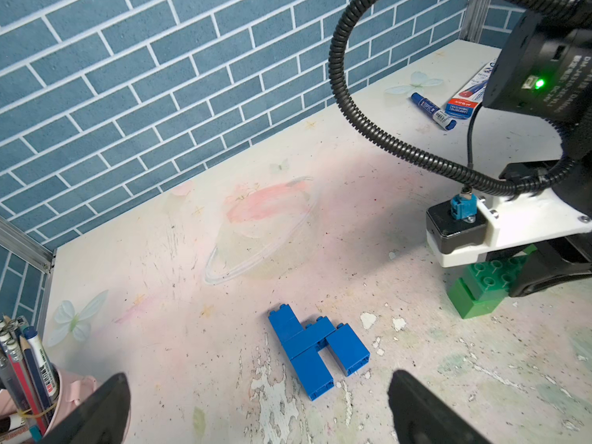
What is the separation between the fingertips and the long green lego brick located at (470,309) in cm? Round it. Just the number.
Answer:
30
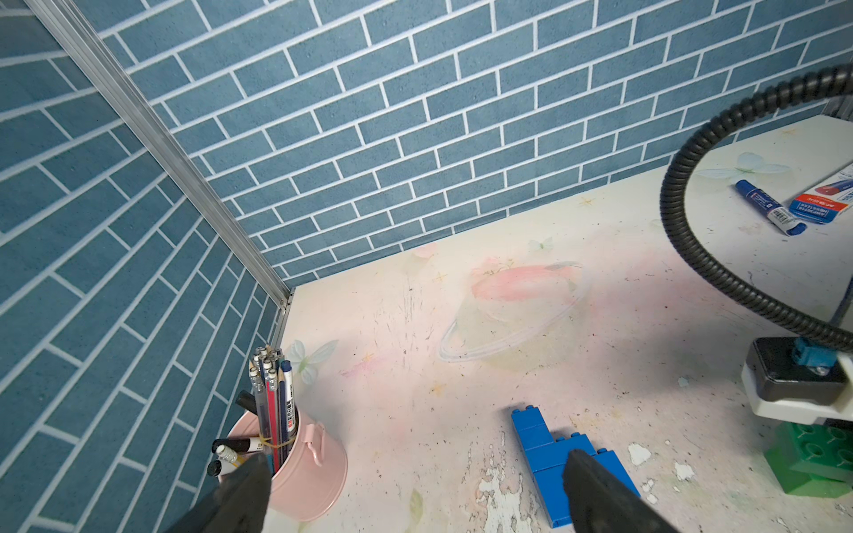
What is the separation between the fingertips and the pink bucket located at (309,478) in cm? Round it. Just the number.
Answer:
29
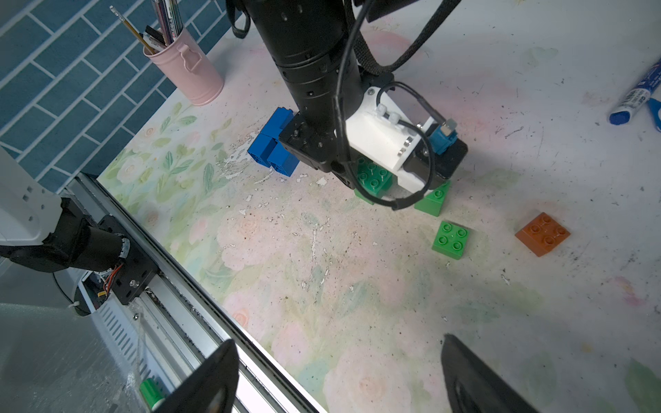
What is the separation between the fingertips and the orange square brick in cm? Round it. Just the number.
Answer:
27
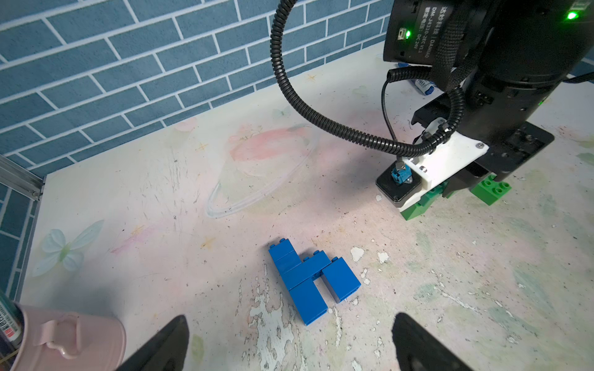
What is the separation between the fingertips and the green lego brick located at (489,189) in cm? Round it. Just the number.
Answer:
37
